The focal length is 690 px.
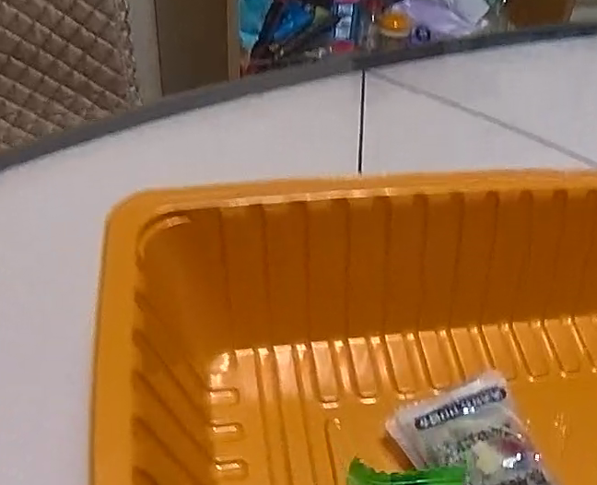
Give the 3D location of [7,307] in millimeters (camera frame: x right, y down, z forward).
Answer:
(-138, 26, 304)

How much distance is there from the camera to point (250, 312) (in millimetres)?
276

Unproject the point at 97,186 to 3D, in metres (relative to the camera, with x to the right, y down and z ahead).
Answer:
(-0.110, -0.032, 0.364)

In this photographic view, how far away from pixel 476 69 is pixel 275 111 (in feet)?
0.496

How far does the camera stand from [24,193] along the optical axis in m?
0.362

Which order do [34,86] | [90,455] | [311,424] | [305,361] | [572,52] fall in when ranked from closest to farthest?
[90,455]
[311,424]
[305,361]
[572,52]
[34,86]

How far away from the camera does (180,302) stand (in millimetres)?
260

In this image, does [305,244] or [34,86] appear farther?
[34,86]

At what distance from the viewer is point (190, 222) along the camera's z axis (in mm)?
253

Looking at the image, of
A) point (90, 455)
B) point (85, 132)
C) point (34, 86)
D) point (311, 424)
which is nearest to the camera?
point (90, 455)

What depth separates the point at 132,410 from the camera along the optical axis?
7.49 inches

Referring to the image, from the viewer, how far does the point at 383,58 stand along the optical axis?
1.532ft

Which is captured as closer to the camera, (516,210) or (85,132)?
(516,210)

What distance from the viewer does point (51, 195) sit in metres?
0.360

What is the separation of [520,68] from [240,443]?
1.144ft

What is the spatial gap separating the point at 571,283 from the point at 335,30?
0.802 meters

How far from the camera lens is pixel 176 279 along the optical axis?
0.257 meters

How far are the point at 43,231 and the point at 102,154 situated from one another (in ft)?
0.218

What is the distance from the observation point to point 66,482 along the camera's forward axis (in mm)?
242

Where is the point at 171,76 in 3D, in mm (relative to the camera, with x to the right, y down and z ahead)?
(-234, -304, 1214)

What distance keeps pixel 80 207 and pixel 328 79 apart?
184mm

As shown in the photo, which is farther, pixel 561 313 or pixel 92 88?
pixel 92 88

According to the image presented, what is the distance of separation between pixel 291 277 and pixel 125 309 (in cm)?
7.6
